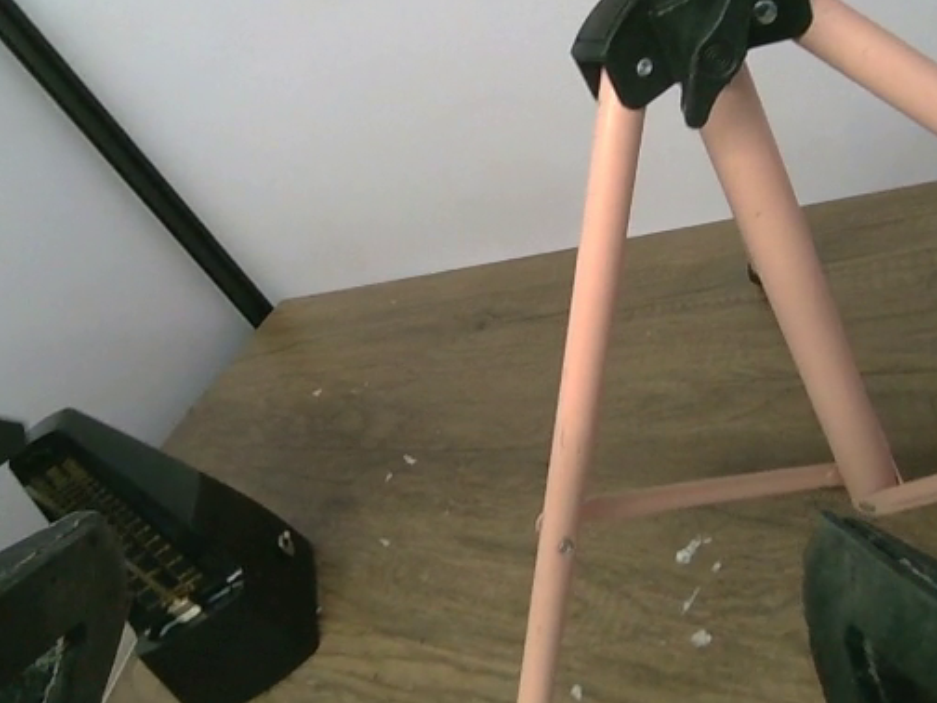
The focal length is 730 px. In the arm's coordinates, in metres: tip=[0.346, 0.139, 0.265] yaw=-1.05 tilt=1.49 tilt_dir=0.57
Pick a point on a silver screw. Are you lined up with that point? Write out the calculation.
Silver screw: pixel (765, 10)
Going straight down, the gripper lands: below the image
Error right in the image ≈ 0.090 m
Error up in the image ≈ 0.131 m
Image right, in the arm's axes = (cos(yaw), sin(yaw)) = (cos(-1.05), sin(-1.05)) = (0.498, -0.867)
Image up, in the arm's axes = (-sin(yaw), cos(yaw)) = (0.867, 0.498)
Move = error right · image right + error up · image up = 0.090 · (0.498, -0.867) + 0.131 · (0.867, 0.498) = (0.158, -0.013) m
Target = tip + move = (0.346, 0.139) + (0.158, -0.013) = (0.504, 0.126) m
Distance to move = √(0.158² + (-0.013)²) = 0.159 m
Lined up (within 0.02 m)? 0.159 ≥ 0.02, so no
